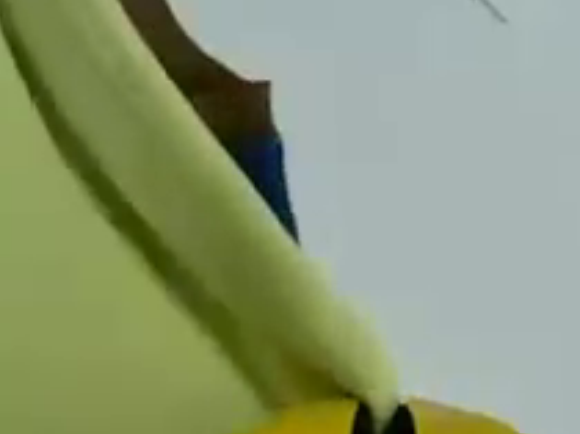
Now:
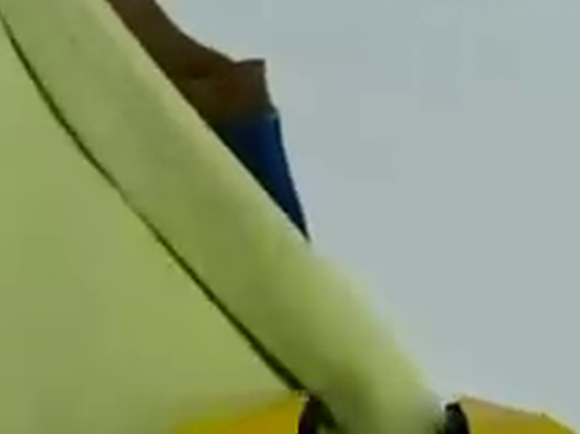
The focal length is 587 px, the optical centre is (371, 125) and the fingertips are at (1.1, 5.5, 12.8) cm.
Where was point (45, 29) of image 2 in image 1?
[53, 23]
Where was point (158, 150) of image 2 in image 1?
[168, 168]
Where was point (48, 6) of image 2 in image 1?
[58, 0]
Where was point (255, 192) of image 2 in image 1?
[257, 220]
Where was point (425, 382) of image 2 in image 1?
[398, 392]
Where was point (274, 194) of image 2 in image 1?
[272, 217]
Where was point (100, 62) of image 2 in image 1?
[110, 66]
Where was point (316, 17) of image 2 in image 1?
[319, 34]
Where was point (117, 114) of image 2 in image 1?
[126, 125]
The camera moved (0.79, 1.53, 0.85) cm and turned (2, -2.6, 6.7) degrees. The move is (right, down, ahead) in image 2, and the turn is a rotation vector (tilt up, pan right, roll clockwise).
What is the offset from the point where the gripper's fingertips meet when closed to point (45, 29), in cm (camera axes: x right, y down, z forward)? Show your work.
In image 1: (53, 23)
Lens distortion: too large to triangulate
Depth by eye ≈ 16.2 cm
Right of the camera ≈ -10.3 cm
Down from the camera ≈ -3.0 cm
From the fingertips = (right, down, depth) - fingertips = (-10.3, -3.0, 16.2) - (1.1, 5.5, 12.8) = (-11.4, -8.5, 3.4) cm
Between the fingers? no
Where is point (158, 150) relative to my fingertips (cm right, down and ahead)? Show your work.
In image 1: (168, 168)
Lens distortion: small
With the camera's turn undone = (168, 168) rotated by (-2, 2.6, -6.7) degrees = (204, 209)
Disparity in y = 209 - 150 = 59 px
Pixels from centre = 209 - 125 = 84 px
Depth = (focal length · move down - pixels from centre · move ahead) / disparity = (587 · 1.53 - 84 · 0.85) / 59 = (898.11 - 71.4) / 59 = 826.71 / 59 = 14.0 cm
Right of the camera ≈ -5.3 cm
Down from the camera ≈ 0.6 cm
From the fingertips = (right, down, depth) - fingertips = (-5.3, 0.6, 14.0) - (1.1, 5.5, 12.8) = (-6.4, -4.9, 1.2) cm
Between the fingers? no
